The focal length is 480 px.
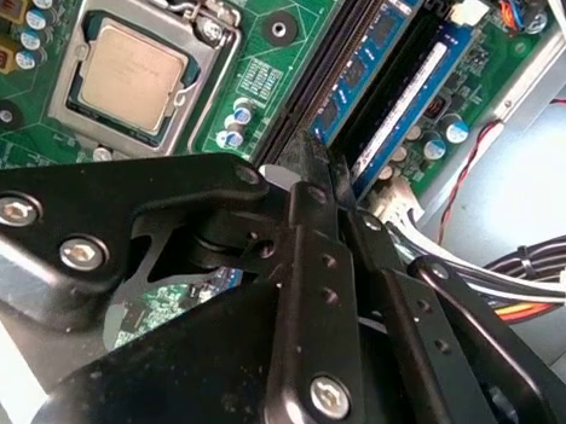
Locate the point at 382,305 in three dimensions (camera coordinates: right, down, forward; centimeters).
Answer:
(2.1, 1.9, 10.1)

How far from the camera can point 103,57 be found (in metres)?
0.157

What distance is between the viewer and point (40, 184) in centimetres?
8.2

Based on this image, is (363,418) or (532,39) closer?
(363,418)

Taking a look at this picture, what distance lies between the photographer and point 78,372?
0.202ft

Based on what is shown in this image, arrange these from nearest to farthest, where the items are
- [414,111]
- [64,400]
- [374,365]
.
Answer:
[64,400], [374,365], [414,111]

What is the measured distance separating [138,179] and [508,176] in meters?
0.164

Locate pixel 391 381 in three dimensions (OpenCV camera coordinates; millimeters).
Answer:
(19, 30, 85)

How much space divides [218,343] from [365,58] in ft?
0.343

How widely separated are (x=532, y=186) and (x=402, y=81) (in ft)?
0.293

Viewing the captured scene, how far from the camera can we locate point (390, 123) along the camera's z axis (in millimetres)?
155

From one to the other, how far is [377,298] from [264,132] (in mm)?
92

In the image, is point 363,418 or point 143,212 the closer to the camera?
point 363,418

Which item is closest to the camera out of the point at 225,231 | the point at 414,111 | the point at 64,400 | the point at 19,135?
the point at 64,400

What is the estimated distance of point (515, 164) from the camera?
0.200 metres

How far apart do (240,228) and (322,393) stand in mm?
53

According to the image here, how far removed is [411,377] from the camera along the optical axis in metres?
0.084

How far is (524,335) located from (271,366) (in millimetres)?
223

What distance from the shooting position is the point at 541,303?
0.153 metres

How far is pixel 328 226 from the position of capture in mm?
114

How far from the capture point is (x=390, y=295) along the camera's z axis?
10.1 centimetres

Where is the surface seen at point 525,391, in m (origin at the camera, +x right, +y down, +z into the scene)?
(0.049, 0.036, 0.097)
